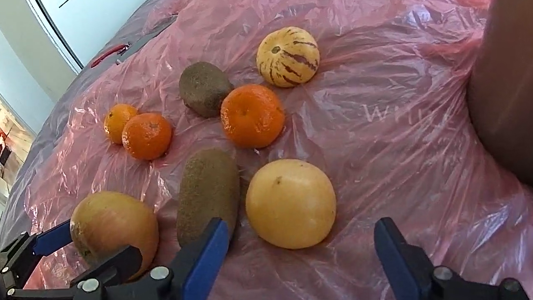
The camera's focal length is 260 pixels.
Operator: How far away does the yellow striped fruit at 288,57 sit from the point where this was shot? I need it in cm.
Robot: 19.3cm
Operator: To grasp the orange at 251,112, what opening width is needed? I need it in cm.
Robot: 4.5cm
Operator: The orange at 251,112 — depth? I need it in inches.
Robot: 6.7in
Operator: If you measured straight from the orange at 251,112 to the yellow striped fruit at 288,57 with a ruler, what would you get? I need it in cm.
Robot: 5.8cm
